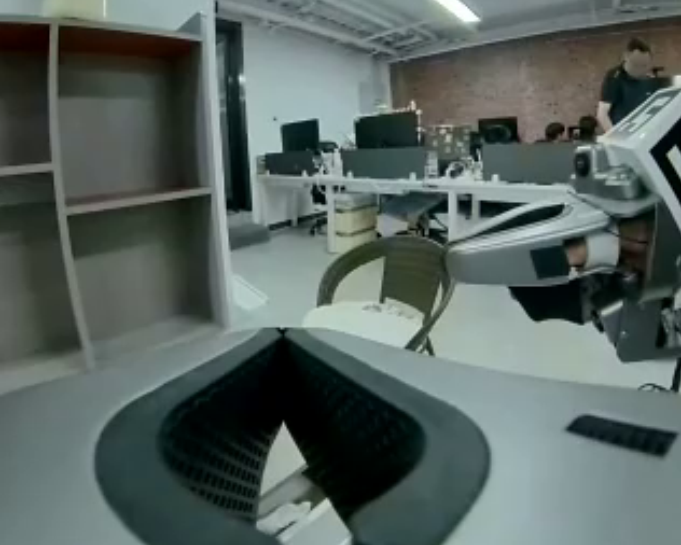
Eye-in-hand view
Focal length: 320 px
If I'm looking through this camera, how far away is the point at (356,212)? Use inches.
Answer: 124.5
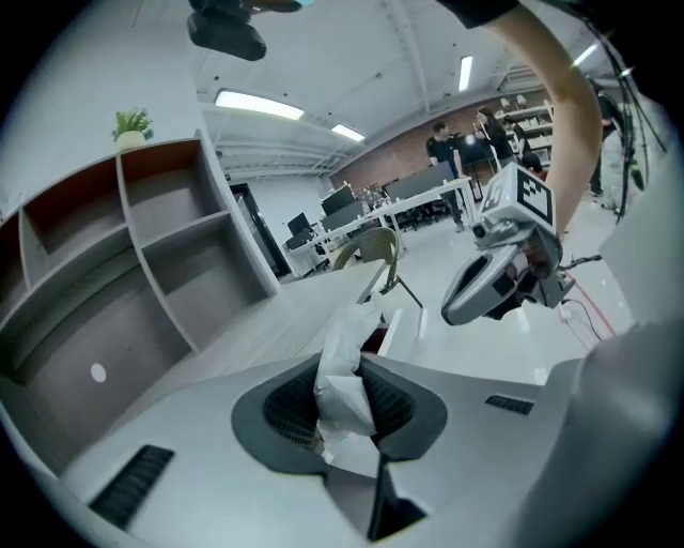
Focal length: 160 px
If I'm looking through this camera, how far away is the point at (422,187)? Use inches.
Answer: 66.7
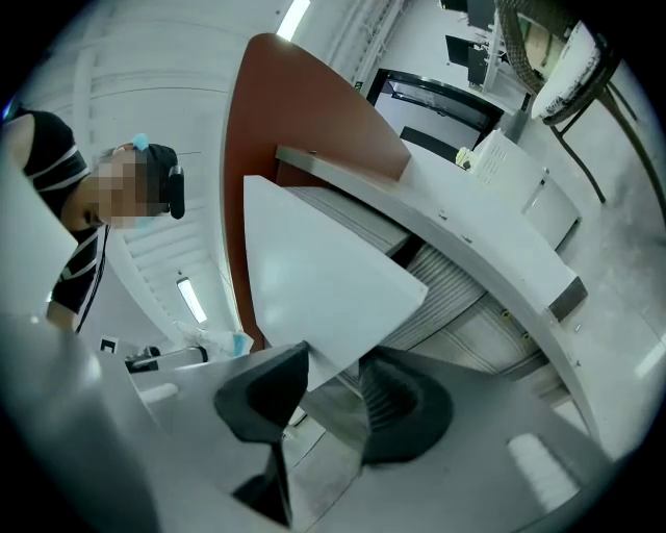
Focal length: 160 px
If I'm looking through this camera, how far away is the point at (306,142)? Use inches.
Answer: 5.1
